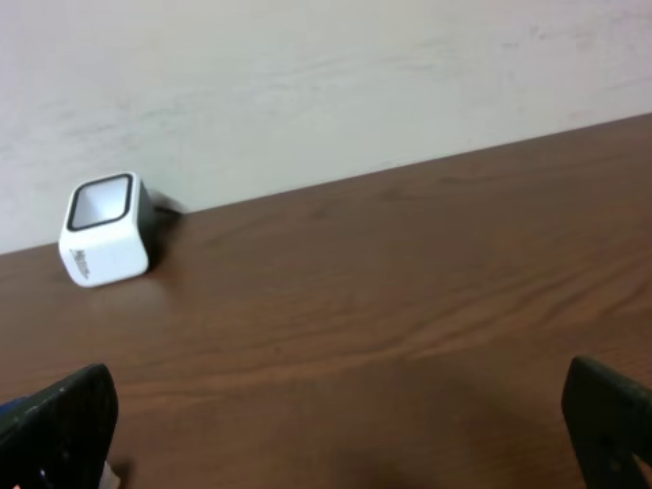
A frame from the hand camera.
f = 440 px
Please tell me whether the spot at (393, 330) or the spot at (53, 264) is farther from the camera.
[A] the spot at (53, 264)
[B] the spot at (393, 330)
Answer: A
Depth estimate for the spot at (269, 137), please.
[A] 0.57 m
[B] 0.29 m
Answer: A
Measured from the camera, is the spot at (545, 447) farther than the spot at (197, 376)?
[A] No
[B] Yes
Answer: A
From the camera, how far is the spot at (459, 342)?
[A] 0.16 m
[B] 0.31 m
Answer: B
